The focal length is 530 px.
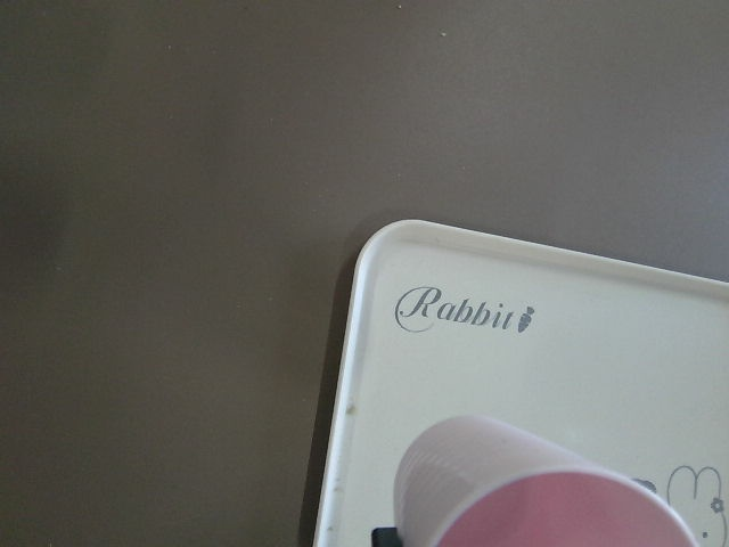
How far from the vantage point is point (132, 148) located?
0.915 feet

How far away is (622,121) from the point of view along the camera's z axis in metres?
0.354

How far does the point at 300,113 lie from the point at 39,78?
0.134 meters

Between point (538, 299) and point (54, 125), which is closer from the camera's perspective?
point (54, 125)

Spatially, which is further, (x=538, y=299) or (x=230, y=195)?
(x=538, y=299)

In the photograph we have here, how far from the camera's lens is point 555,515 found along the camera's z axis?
0.202 metres

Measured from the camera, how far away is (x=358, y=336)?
0.977ft

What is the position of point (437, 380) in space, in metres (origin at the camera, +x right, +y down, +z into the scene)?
(0.042, 0.060, 0.308)

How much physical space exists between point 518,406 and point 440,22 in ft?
0.787

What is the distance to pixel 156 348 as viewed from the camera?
274 millimetres

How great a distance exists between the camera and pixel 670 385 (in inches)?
13.60

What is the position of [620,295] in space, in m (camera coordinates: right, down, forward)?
(0.164, 0.012, 0.341)

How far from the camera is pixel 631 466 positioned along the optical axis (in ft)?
1.095

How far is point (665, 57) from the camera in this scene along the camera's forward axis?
36.7 centimetres

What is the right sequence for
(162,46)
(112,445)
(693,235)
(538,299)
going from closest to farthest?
(112,445), (162,46), (538,299), (693,235)

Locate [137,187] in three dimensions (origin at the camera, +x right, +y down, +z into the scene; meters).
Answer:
(-0.119, -0.047, 0.278)

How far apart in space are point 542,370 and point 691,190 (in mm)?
169

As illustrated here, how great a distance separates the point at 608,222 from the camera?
345mm

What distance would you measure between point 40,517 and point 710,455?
397 millimetres

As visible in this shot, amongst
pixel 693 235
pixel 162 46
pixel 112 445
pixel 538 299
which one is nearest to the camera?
pixel 112 445

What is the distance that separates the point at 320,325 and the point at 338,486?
8.8 cm

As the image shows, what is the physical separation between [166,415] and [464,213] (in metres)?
0.202

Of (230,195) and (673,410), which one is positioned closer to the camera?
(230,195)
